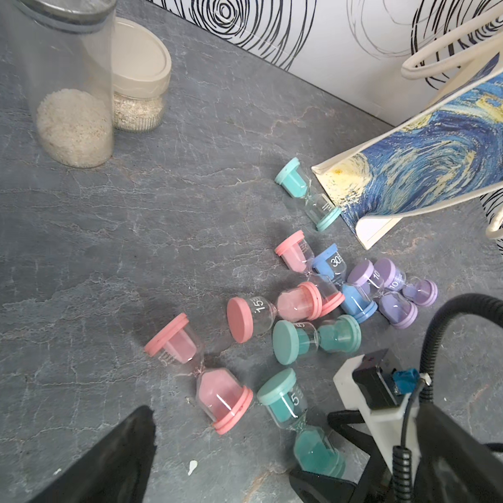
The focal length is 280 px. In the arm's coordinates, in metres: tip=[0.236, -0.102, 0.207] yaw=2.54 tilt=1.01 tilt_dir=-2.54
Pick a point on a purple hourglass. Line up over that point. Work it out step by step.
Purple hourglass: pixel (382, 294)
Spot straight below the gripper: (173, 402)
Error right in the image ~ 0.271 m
Error up in the image ~ 0.132 m
Image right, in the arm's axes = (cos(yaw), sin(yaw)) = (cos(2.54), sin(2.54)) = (-0.824, 0.566)
Image up, in the arm's axes = (-sin(yaw), cos(yaw)) = (-0.566, -0.824)
Move = error right * image right + error up * image up = 0.271 * (-0.824, 0.566) + 0.132 * (-0.566, -0.824) = (-0.298, 0.045) m
Target = tip + move = (0.236, -0.102) + (-0.298, 0.045) = (-0.062, -0.057) m
Length of the move = sqrt((-0.298)**2 + 0.045**2) = 0.301 m
Already lined up (within 0.02 m)? 0.301 >= 0.02, so no
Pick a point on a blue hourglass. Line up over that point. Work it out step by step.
Blue hourglass: pixel (341, 279)
Spot straight below the gripper: (173, 402)
Error right in the image ~ 0.202 m
Error up in the image ~ 0.144 m
Image right, in the arm's axes = (cos(yaw), sin(yaw)) = (cos(2.54), sin(2.54)) = (-0.824, 0.566)
Image up, in the arm's axes = (-sin(yaw), cos(yaw)) = (-0.566, -0.824)
Move = error right * image right + error up * image up = 0.202 * (-0.824, 0.566) + 0.144 * (-0.566, -0.824) = (-0.248, -0.004) m
Target = tip + move = (0.236, -0.102) + (-0.248, -0.004) = (-0.012, -0.106) m
Length of the move = sqrt((-0.248)**2 + (-0.004)**2) = 0.248 m
Already lined up (within 0.02 m)? 0.248 >= 0.02, so no
